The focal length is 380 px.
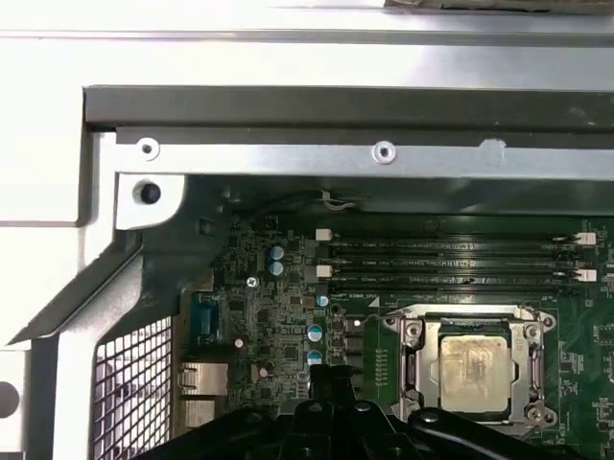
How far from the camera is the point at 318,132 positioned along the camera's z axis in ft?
0.262

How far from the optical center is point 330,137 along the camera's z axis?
0.080 meters

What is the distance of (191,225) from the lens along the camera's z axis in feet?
0.424

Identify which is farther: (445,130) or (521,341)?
(521,341)

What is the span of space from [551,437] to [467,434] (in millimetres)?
172

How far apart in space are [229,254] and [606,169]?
0.186 meters

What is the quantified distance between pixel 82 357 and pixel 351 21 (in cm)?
25.8

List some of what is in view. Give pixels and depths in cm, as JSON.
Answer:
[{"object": "silvery cpu cover", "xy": [422, 362], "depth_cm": 21.8}]

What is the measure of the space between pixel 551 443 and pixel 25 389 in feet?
0.862

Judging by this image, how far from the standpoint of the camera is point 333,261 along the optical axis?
222mm

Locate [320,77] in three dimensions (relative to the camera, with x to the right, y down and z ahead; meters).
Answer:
(0.011, -0.107, 0.257)

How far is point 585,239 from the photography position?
0.684 feet

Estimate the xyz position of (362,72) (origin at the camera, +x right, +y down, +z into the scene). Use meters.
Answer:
(0.039, -0.110, 0.259)

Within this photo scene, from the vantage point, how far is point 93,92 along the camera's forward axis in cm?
8.0

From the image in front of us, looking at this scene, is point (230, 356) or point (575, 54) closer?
point (230, 356)

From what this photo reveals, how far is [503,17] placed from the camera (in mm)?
259

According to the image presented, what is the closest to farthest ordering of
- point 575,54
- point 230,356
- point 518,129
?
point 518,129
point 230,356
point 575,54

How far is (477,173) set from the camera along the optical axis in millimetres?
80
